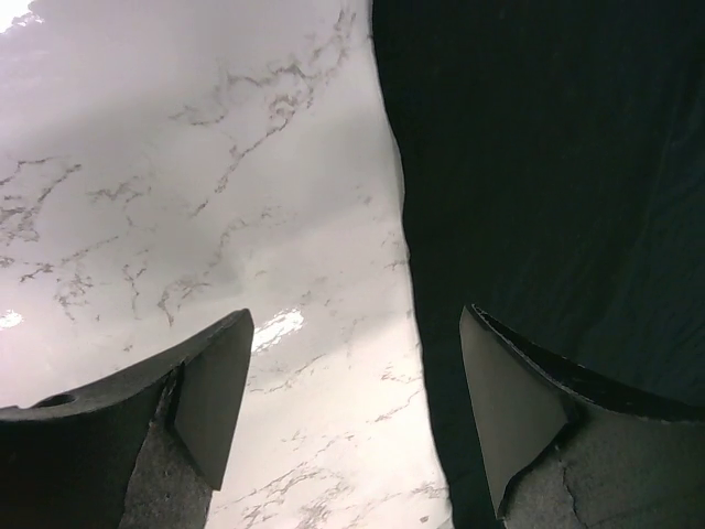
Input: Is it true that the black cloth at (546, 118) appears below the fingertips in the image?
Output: No.
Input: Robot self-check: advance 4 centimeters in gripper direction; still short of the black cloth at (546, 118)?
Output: Yes.
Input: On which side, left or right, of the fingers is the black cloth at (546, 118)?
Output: right
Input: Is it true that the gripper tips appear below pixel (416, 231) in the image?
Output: Yes.
